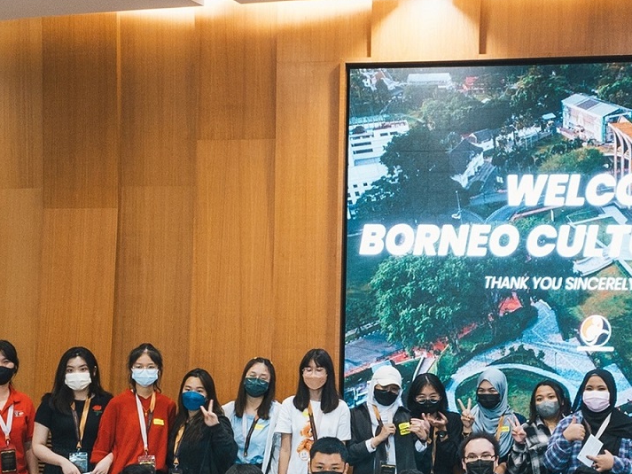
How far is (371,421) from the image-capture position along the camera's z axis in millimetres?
7386

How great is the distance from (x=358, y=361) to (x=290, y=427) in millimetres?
1229

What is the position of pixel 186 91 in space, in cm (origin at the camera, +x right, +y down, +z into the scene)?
(-92, -103, 898)

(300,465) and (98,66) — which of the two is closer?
(300,465)

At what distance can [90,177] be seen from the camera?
9.07 metres

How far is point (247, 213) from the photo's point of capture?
8.69m

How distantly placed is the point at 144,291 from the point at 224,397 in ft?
3.34

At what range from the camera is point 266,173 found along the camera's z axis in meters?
8.73

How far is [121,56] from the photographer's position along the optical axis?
9142mm

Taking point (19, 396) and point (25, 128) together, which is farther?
point (25, 128)

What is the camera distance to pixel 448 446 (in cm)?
705

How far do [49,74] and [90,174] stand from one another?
2.68 feet

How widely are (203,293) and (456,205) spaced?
6.20 ft

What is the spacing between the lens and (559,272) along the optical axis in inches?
314

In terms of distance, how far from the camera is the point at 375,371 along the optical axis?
810 centimetres

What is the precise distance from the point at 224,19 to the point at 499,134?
217cm

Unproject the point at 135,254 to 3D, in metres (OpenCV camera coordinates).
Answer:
(-1.30, 0.14, 8.96)

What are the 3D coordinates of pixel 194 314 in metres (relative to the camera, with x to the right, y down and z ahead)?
(-0.85, 0.55, 8.64)

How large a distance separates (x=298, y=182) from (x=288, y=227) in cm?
32

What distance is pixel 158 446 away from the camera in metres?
7.08
